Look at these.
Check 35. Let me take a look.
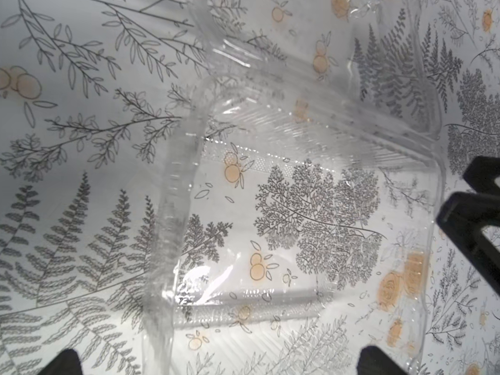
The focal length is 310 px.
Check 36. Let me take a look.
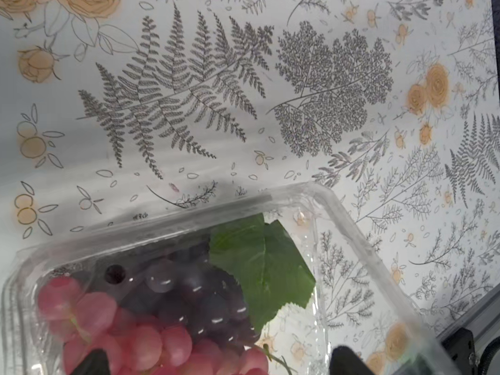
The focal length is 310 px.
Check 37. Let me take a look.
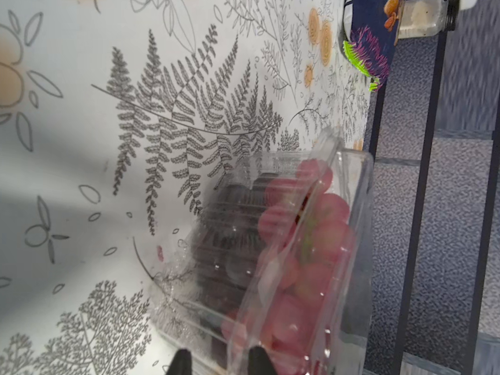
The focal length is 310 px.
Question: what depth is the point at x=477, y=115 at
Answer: The point at x=477, y=115 sits about 56.0 centimetres away.

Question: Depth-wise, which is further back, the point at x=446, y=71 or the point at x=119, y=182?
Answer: Farther: the point at x=446, y=71

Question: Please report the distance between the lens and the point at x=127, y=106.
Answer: About 11.5 centimetres.

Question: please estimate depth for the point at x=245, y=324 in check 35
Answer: It's about 19.4 centimetres away.

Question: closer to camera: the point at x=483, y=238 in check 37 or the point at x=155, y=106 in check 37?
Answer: The point at x=155, y=106 in check 37 sits closer.

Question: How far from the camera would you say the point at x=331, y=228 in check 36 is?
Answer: Close to 30.0 centimetres.

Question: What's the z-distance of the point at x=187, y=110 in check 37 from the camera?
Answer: About 14.6 centimetres.

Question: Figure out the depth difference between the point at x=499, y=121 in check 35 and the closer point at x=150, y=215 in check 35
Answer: It's 22.7 centimetres deeper.

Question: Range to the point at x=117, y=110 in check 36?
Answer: It's roughly 19.2 centimetres from the lens.

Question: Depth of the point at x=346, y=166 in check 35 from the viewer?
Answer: 23.7 centimetres.

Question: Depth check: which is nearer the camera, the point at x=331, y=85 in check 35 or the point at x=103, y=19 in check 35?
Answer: Going with the point at x=103, y=19 in check 35.

